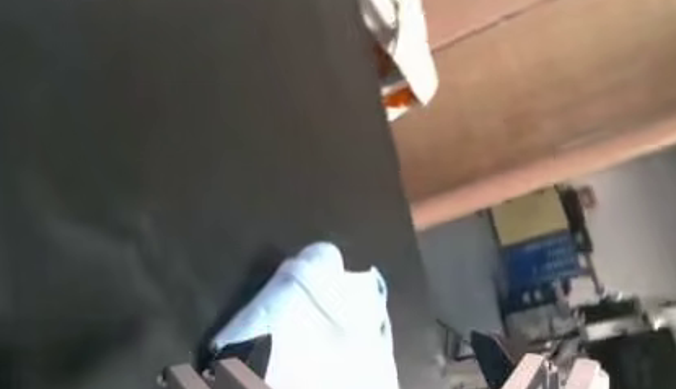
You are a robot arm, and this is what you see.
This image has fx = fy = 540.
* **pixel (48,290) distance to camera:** 20 cm
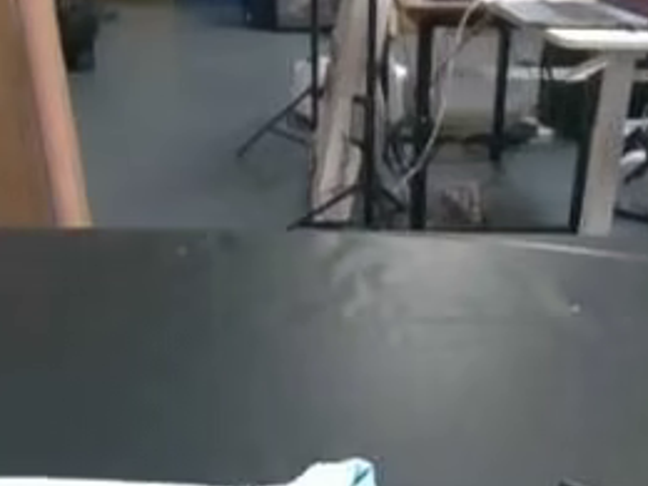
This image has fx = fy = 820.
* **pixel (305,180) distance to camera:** 332 cm
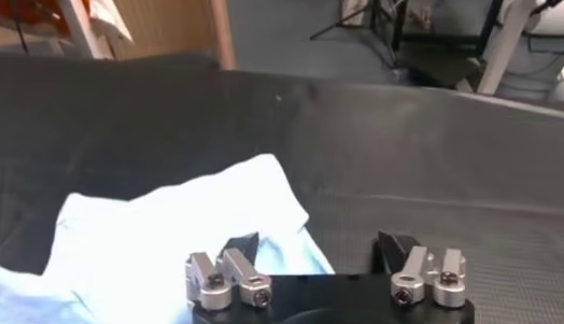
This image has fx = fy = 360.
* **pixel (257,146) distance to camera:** 29 cm
